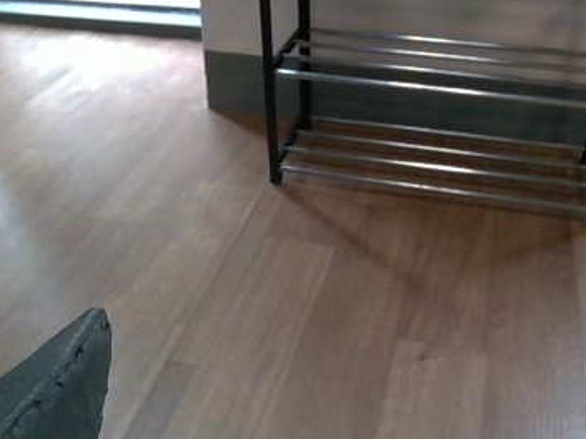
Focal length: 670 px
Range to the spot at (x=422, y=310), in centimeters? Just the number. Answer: 82
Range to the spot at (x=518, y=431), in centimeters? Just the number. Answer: 68
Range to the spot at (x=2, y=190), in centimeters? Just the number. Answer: 108
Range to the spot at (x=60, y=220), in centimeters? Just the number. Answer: 101
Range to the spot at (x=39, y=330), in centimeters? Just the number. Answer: 83
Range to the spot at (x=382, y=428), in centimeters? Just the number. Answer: 69
